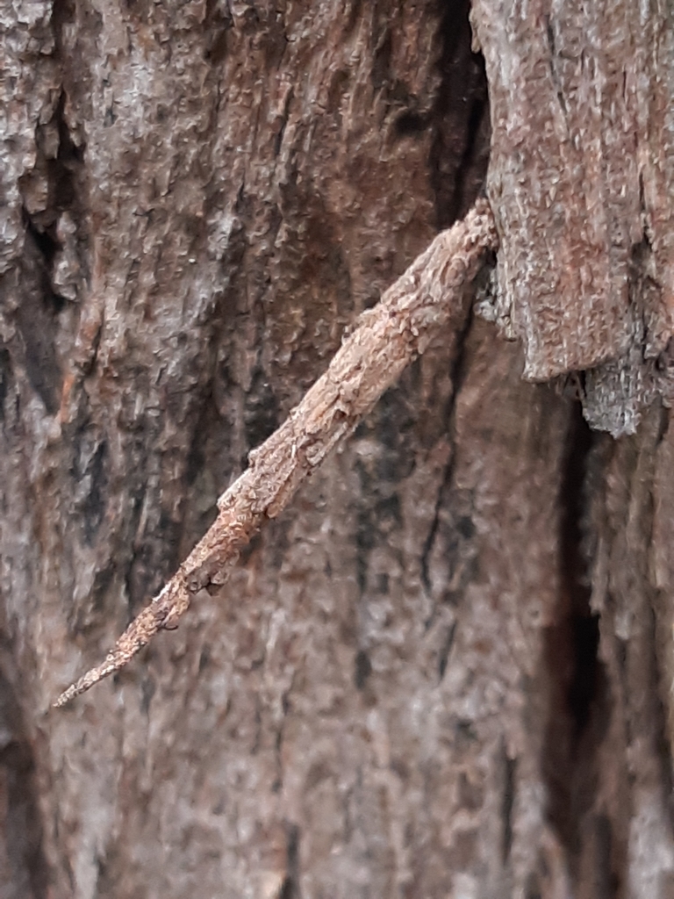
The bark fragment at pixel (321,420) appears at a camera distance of 7 cm.
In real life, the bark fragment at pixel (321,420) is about 4 cm long.
